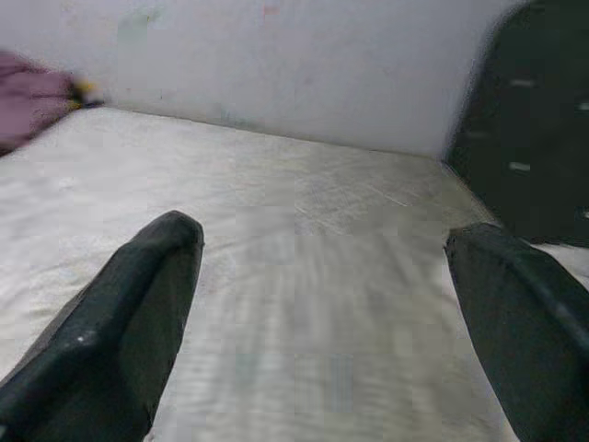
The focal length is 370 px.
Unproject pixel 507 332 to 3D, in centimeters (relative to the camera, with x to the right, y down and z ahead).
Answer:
(4.3, 2.3, 7.6)

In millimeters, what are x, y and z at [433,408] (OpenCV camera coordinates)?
(182, 251, 489)

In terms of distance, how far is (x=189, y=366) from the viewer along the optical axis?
0.483m

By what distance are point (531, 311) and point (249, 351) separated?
49.2 cm

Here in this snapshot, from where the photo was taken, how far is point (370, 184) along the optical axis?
1.063m

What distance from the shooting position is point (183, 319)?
9.0cm

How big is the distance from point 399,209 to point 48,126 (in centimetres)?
102.1

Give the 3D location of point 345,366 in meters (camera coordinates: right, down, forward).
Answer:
(0.071, 0.209, 0.522)

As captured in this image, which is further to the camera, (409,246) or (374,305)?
(409,246)

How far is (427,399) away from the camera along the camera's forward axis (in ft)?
1.634

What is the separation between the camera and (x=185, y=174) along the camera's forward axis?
94.9cm

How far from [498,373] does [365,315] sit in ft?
1.827

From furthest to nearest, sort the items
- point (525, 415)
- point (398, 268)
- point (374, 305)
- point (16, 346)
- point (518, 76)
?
1. point (518, 76)
2. point (398, 268)
3. point (374, 305)
4. point (16, 346)
5. point (525, 415)

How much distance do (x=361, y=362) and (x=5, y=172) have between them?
86.5cm

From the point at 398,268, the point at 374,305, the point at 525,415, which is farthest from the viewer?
the point at 398,268

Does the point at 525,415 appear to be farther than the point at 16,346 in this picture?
No

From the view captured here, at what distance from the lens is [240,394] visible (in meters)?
0.461

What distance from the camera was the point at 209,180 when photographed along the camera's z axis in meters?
0.940

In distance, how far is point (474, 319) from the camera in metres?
0.090

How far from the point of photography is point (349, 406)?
1.541 feet

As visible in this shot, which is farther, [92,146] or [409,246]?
[92,146]

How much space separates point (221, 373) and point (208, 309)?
11.6 centimetres

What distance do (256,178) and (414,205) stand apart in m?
0.429
